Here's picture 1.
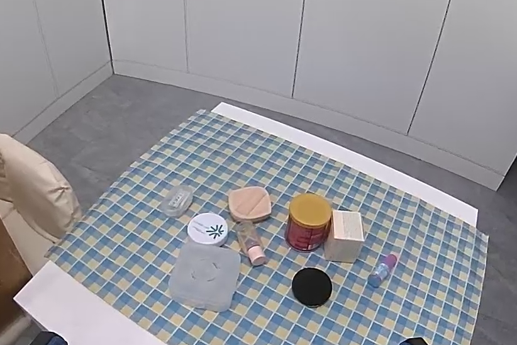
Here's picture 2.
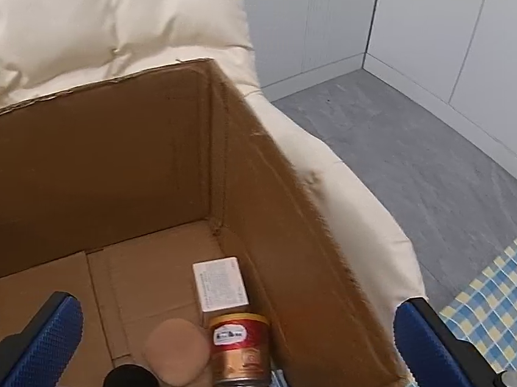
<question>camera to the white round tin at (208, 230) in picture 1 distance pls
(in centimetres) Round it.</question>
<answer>approx. 53 cm</answer>
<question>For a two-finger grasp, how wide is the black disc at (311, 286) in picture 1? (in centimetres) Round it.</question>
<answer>approx. 6 cm</answer>
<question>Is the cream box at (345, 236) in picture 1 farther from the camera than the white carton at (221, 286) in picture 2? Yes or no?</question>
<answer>yes</answer>
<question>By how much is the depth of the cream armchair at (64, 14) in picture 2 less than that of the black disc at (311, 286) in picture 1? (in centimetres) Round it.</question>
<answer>9 cm</answer>
